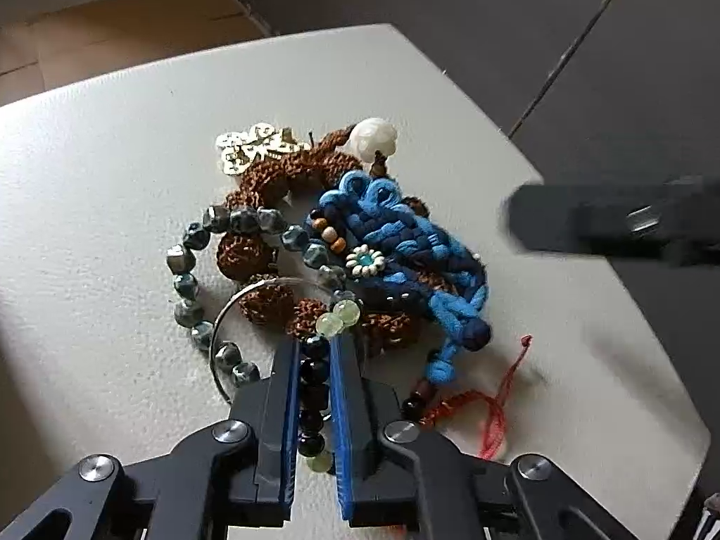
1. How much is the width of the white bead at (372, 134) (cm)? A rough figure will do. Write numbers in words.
two centimetres
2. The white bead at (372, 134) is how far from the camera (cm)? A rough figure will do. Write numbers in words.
seventeen centimetres
